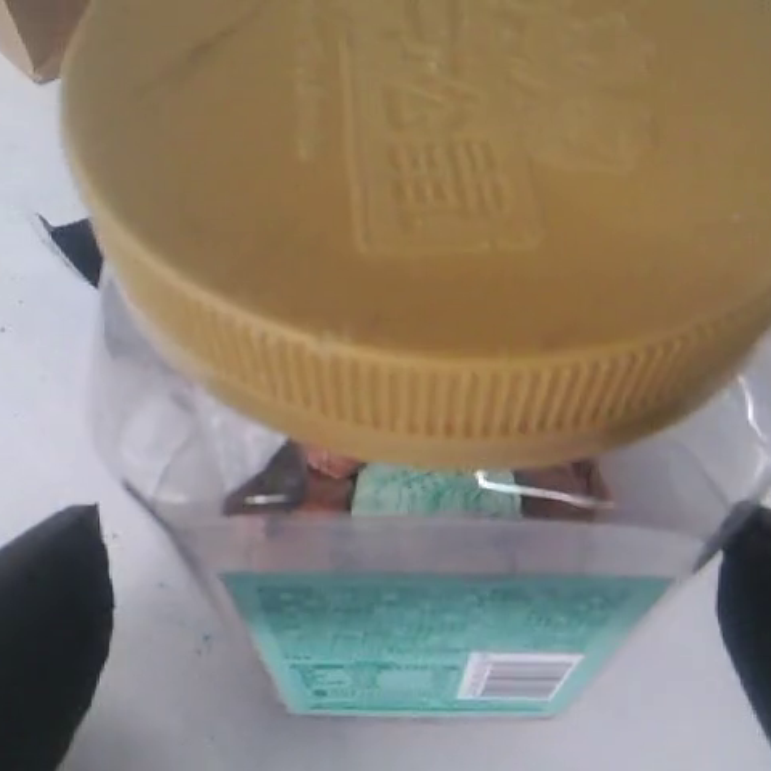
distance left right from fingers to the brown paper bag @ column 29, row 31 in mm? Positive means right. -133
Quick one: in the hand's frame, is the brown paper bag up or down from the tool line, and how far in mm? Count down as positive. -78
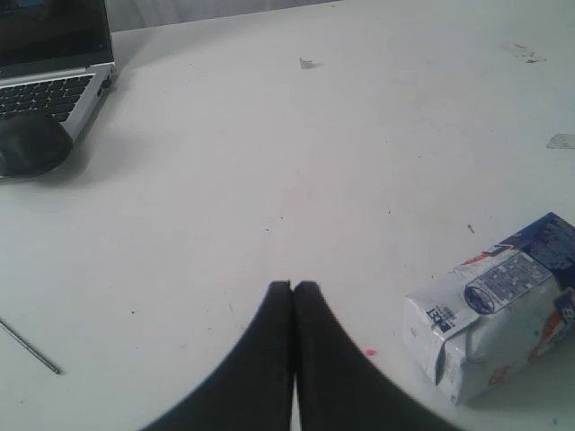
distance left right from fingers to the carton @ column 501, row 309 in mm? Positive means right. 91
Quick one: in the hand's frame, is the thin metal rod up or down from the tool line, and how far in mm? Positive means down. 116
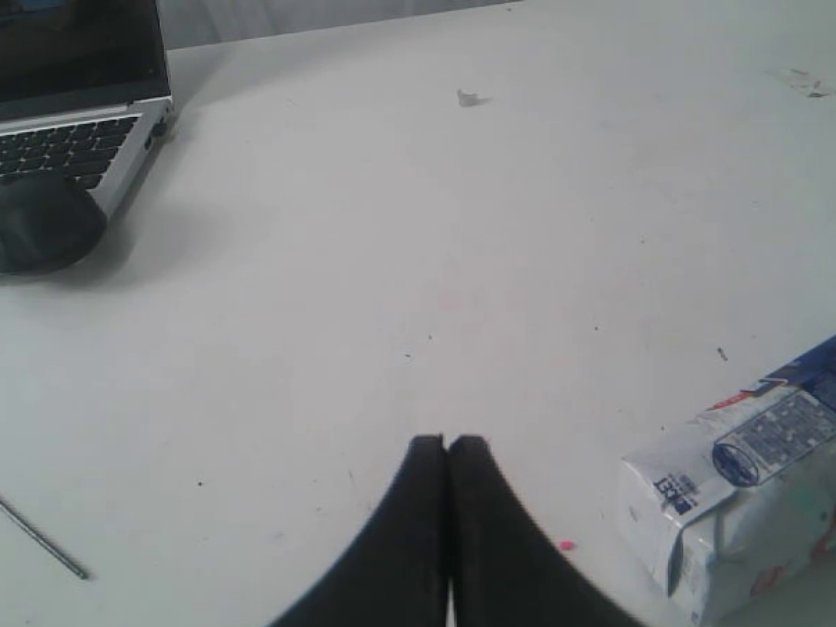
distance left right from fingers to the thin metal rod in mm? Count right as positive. -167
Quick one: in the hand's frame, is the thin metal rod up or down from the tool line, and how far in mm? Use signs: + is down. 113
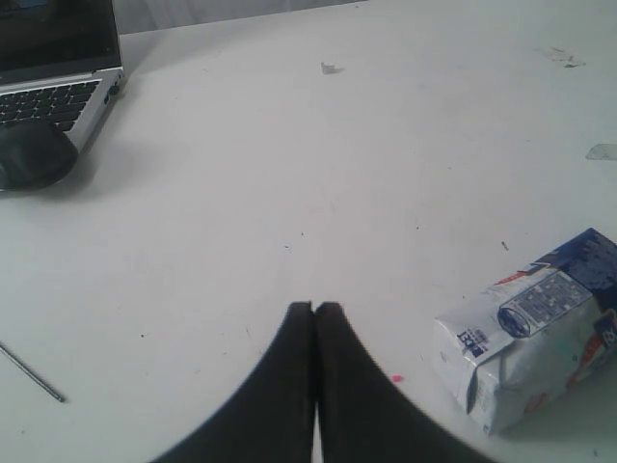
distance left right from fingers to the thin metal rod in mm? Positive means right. -136
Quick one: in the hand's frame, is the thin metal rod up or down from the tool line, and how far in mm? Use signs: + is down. 117
